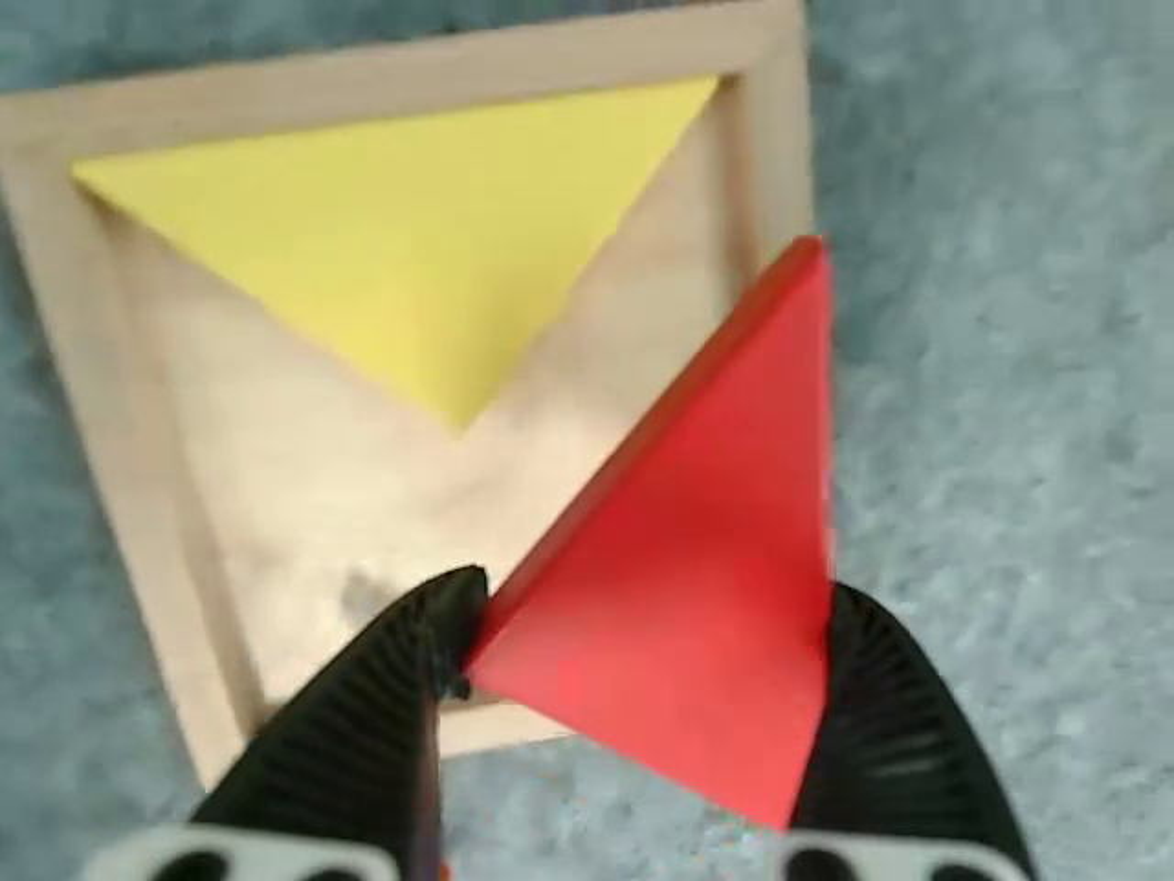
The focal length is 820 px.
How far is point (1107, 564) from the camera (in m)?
0.17
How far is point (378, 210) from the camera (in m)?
0.12
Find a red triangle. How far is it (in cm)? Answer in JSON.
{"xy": [688, 586], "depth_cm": 10.3}
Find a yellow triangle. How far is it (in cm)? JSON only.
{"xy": [415, 232], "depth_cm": 12.6}
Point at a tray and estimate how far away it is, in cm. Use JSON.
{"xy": [112, 461], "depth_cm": 13.3}
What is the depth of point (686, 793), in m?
0.17
